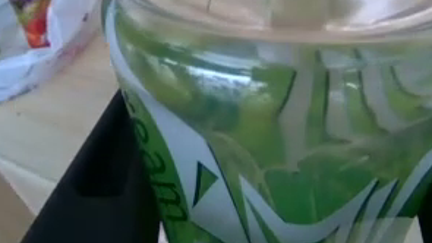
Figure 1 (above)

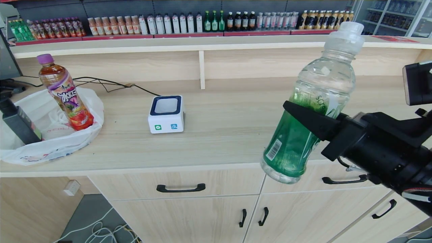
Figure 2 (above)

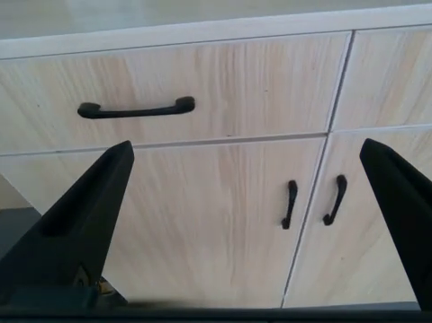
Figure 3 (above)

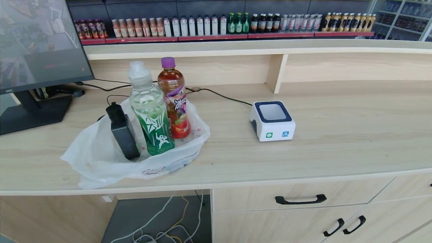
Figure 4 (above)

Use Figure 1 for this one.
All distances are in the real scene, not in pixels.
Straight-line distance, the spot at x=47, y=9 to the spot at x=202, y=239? 0.591 meters
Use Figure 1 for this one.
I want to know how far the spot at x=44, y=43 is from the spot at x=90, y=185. 0.590 meters
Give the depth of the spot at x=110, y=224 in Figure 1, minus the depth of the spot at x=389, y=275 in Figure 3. -0.709 meters
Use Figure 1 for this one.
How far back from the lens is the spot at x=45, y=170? 0.450 meters
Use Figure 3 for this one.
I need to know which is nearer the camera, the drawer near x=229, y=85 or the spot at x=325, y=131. the drawer near x=229, y=85
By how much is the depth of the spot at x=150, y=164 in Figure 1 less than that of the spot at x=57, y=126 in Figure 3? 0.269 meters
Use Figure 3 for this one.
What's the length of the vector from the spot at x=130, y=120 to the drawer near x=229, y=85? 0.125 meters
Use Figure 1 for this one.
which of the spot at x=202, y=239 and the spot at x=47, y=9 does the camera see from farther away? the spot at x=47, y=9
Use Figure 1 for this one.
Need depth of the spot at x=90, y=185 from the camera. 0.088 meters
